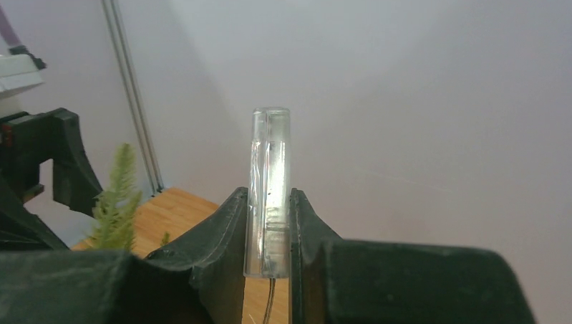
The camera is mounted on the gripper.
(1) Is the point at (215,24) farther from the camera than the point at (431,186), or is it the other way around? Answer in a sentence.
Solution: The point at (215,24), it's more distant.
(2) What distance separates the point at (147,170) from the camera? Answer in a sentence.
Solution: It's about 102.1 centimeters away.
(3) Tell me: the point at (254,297) or the point at (565,203), which is nearer the camera? Tell me briefly.
Solution: The point at (565,203), I think.
(4) Estimate the distance from the camera to the point at (170,201). Tell me briefly.
Solution: Looks like 96.3 centimeters.
(5) How far away from the viewer does the point at (311,93) sit? Answer in a sentence.
Solution: It's 61.3 centimeters away.
(6) Estimate the true distance between the point at (431,186) and the point at (565,203). Answer in a sentence.
Solution: That's roughly 18.3 centimeters.
